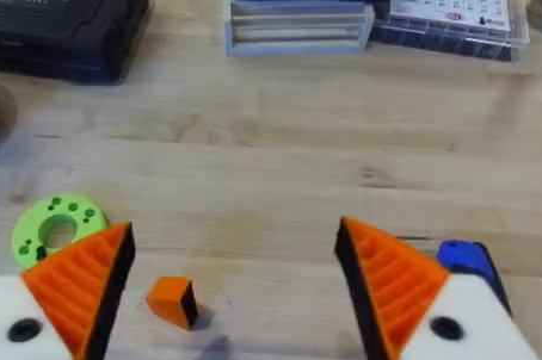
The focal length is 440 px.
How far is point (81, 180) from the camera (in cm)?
47.5
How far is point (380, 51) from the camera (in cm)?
56.8
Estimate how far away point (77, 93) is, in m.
0.535
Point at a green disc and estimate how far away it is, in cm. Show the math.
Location: (61, 209)
Endpoints: (12, 245), (93, 203)
Size in the image = sqrt((93 - 12)^2 + (245 - 203)^2) = 91 px
Physical size: about 8.5 cm
Depth = focal length * physical size / size in the image = 440 * 8.5 / 91 = 41.1 cm
